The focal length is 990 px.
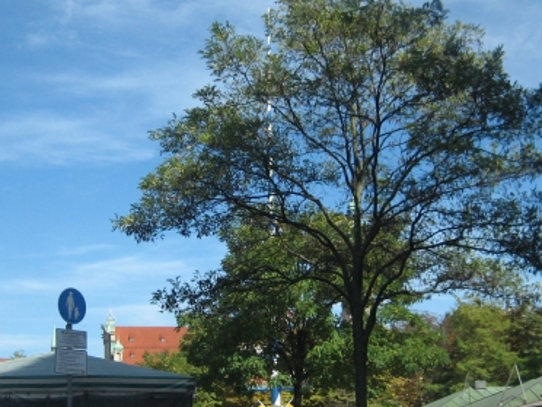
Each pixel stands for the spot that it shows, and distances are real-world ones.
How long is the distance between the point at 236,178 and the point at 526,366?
2367 inches

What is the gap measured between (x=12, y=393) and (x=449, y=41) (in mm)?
10580

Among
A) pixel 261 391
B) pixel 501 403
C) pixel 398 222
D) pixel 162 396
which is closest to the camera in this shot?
pixel 162 396

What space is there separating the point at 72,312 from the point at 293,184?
642 cm

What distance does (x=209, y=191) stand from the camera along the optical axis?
20.9 metres

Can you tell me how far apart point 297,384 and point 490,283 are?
10795mm

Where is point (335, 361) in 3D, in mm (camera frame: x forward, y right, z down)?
(29804, 1944, 4724)

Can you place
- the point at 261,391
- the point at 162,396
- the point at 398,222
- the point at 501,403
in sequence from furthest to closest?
the point at 501,403, the point at 261,391, the point at 398,222, the point at 162,396

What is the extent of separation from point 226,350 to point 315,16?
1333 cm

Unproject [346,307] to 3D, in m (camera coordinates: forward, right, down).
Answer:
(28.62, 2.15, 2.98)

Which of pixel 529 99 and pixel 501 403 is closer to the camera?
pixel 529 99

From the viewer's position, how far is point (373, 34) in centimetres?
1954

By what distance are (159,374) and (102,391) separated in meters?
1.13

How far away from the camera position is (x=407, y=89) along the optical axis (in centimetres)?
2018

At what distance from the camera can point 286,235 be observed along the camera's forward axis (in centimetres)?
2297

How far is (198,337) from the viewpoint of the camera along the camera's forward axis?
31620mm

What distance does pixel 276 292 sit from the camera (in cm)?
2602

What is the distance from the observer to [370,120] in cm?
2045

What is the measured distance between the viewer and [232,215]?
21365 millimetres

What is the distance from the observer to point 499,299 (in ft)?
69.8

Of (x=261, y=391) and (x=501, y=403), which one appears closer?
(x=261, y=391)

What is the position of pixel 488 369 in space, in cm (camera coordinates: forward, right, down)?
(7561, 1644, 1256)

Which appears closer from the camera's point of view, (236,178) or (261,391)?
(236,178)
